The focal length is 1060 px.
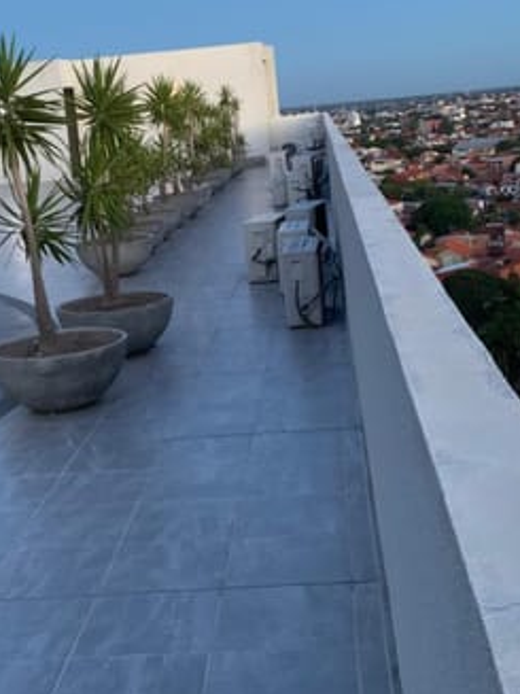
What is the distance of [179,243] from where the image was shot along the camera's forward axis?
13.0 meters

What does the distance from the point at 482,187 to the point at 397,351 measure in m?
39.2

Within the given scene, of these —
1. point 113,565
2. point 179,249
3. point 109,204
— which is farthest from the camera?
point 179,249

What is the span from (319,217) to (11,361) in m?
5.09

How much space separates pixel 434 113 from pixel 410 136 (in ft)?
78.5

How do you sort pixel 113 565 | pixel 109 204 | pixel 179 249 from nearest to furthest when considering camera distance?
1. pixel 113 565
2. pixel 109 204
3. pixel 179 249

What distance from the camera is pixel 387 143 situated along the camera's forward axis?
1862 inches

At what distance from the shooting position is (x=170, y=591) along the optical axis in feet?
12.2

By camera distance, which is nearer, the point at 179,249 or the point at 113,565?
the point at 113,565

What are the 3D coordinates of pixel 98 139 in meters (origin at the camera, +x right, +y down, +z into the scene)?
(-1.29, -1.67, 8.37)

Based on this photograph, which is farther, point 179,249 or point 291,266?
point 179,249

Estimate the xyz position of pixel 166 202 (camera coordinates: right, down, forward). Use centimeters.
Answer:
(-128, -199, 1448)

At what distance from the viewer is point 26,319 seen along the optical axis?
9192 mm

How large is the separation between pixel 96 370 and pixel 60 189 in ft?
7.48

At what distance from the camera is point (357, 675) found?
3106 millimetres

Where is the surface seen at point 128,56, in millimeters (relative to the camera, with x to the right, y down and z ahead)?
(-3418, -7564, 26956)

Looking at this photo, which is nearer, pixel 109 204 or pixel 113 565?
pixel 113 565

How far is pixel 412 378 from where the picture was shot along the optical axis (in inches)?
94.5

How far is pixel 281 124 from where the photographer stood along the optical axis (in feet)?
91.5

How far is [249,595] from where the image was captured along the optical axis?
3634 mm

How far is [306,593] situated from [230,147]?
20496 mm

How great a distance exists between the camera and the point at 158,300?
7.28 m

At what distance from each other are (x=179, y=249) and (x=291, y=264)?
5036 millimetres
